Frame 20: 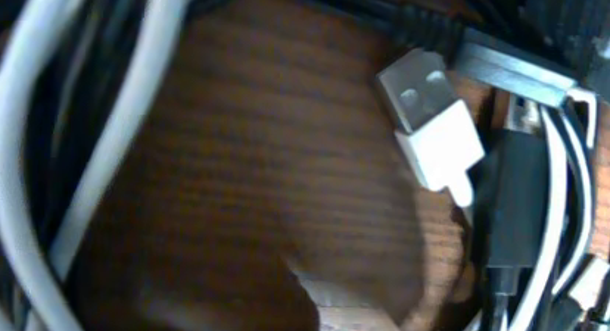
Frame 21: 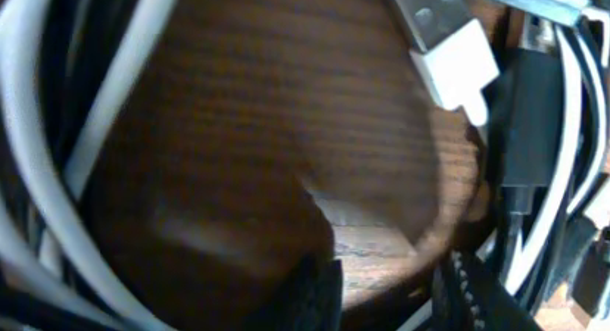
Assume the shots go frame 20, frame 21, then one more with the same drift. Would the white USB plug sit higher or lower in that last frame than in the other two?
higher
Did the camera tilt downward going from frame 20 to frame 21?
yes
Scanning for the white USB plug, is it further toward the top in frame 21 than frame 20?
yes
